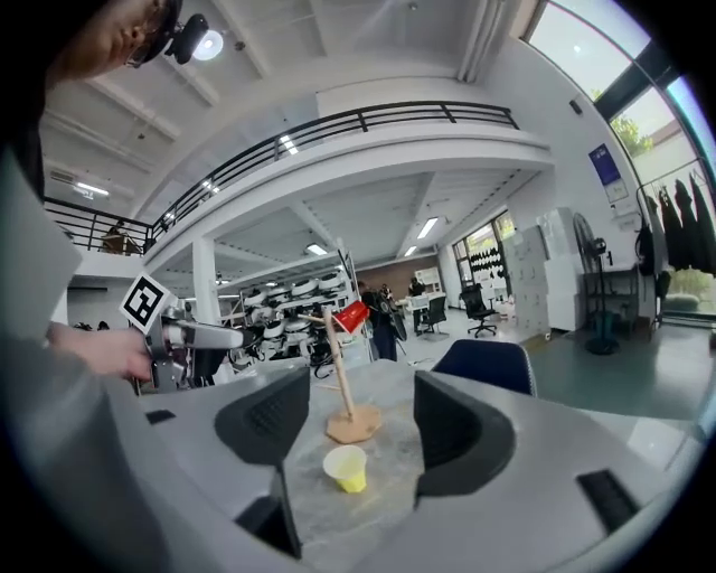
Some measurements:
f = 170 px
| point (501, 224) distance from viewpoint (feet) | 10.6 |
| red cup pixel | (348, 317) |
